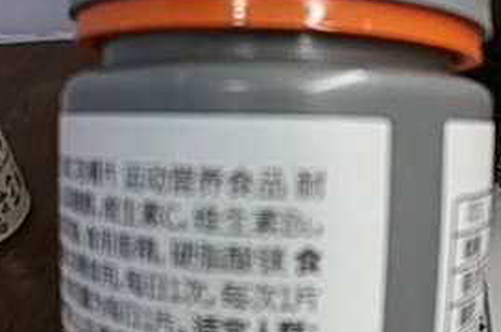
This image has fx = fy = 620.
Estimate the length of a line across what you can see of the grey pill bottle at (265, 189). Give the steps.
True span ≈ 4.5 cm
Opposite edges: (60, 189), (490, 189)
Span in the image = 490 - 60 = 430 px
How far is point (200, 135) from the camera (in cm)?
5.1
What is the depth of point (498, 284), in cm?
39.3
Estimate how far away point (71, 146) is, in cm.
6.1
